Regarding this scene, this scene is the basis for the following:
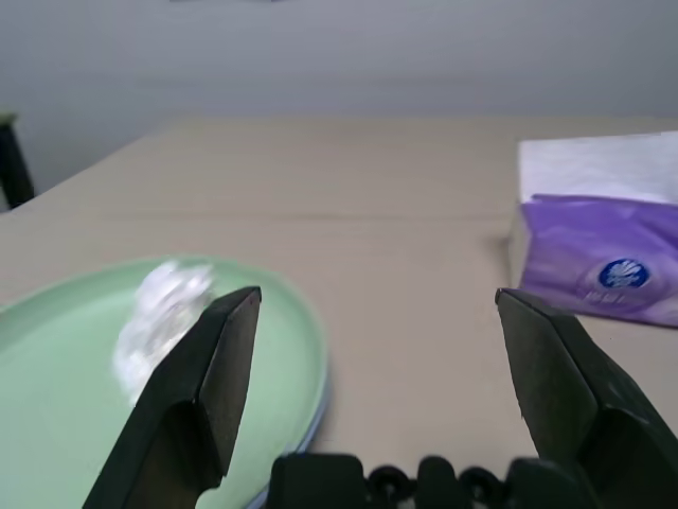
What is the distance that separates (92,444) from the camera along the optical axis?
18.4 centimetres

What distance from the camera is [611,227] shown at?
272 mm

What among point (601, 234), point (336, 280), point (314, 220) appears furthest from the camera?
point (314, 220)

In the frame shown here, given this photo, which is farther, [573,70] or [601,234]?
[573,70]

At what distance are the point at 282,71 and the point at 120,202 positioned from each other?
39.04 inches

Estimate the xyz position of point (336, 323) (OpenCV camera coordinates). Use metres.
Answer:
(-0.002, 0.044, 0.279)

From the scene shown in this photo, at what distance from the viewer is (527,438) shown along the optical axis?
0.199 metres

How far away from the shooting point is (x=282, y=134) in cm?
80.3

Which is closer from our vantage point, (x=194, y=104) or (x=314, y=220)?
(x=314, y=220)

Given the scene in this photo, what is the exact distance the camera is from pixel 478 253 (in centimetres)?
36.6

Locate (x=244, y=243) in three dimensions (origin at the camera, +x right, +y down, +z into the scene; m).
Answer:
(-0.088, -0.014, 0.385)

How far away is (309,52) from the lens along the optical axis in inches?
50.92

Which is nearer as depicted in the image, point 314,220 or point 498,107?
point 314,220

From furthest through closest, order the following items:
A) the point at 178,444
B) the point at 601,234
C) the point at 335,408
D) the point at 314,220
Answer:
the point at 314,220
the point at 601,234
the point at 335,408
the point at 178,444

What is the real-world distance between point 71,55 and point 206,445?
1.622 metres

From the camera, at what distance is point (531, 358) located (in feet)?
0.323

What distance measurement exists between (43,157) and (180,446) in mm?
1769

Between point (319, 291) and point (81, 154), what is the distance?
150.3 cm

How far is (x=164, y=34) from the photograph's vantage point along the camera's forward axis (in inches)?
50.00

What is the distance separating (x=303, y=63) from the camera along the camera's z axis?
1.308 metres

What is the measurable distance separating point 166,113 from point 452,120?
3.176ft

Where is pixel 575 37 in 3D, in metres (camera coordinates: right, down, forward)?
(0.732, -0.685, 1.274)

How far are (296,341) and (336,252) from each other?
0.152m
